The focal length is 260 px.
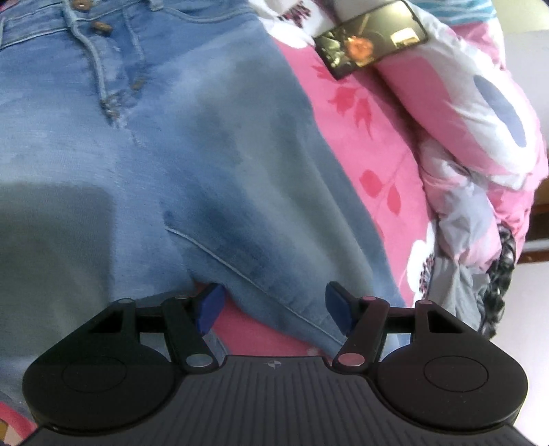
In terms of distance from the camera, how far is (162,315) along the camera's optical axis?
0.277 feet

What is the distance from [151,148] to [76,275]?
8.5 cm

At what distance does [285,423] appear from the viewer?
0.133ft

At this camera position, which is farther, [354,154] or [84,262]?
[354,154]

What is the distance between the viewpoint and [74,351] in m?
0.051

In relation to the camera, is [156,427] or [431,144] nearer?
[156,427]

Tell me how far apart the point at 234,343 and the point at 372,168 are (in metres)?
0.274

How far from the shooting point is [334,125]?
0.910 ft

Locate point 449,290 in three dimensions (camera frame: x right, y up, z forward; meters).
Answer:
(0.334, -0.119, 0.389)

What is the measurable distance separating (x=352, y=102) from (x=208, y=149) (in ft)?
0.810

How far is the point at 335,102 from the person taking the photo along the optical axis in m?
0.287

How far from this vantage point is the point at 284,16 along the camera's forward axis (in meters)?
0.246

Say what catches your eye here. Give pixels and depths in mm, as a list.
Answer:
- pink floral bedsheet [363,144]: 313 mm
- phone [371,41]: 252 mm

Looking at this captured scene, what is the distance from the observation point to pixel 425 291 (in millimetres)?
416

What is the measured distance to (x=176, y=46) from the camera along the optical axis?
144 millimetres

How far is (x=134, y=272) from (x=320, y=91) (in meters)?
0.274

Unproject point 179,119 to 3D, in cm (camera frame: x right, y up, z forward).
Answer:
(-6.1, 7.0, 15.0)

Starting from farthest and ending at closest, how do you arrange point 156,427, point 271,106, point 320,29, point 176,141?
point 320,29 > point 271,106 > point 176,141 > point 156,427
